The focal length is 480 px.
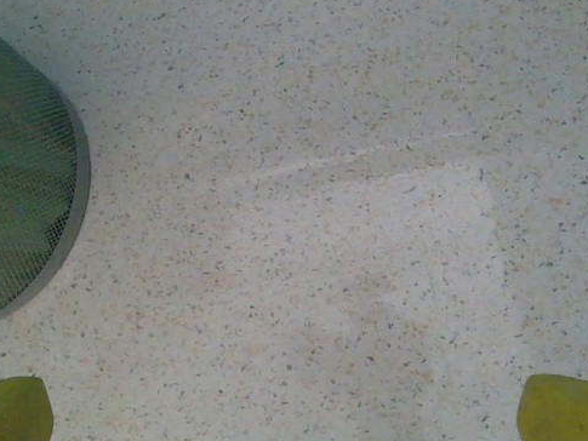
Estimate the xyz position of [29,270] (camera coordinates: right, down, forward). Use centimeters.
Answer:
(-16.7, 3.2, 29.1)

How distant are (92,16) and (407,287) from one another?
0.31 metres

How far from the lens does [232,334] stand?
0.992ft

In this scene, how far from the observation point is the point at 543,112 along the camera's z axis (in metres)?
0.30

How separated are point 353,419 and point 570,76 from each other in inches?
9.83

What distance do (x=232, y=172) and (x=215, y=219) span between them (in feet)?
0.11

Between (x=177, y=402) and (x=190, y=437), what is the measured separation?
0.076 feet

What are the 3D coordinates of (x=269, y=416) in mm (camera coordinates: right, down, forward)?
(-15, 121, 290)

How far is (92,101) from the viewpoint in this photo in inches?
13.69

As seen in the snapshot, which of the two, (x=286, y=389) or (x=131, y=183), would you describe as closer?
(x=286, y=389)

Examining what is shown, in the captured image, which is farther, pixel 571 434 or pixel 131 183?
pixel 131 183

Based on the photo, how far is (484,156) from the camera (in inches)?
11.78

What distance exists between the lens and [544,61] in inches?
11.96

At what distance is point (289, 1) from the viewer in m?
0.34

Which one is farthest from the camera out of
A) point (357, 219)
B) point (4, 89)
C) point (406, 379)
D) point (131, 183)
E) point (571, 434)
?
point (131, 183)

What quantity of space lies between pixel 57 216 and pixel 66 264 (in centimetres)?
4.6

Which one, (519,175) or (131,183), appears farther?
(131,183)

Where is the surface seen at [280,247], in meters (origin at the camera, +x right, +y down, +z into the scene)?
(-0.009, 0.018, 0.308)

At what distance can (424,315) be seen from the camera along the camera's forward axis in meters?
0.29

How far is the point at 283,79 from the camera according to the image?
1.076 ft

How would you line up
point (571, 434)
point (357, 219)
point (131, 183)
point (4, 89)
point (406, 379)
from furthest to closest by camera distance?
1. point (131, 183)
2. point (357, 219)
3. point (406, 379)
4. point (4, 89)
5. point (571, 434)

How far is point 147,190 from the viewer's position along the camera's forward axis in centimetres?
32.9

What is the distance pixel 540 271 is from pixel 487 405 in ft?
0.27
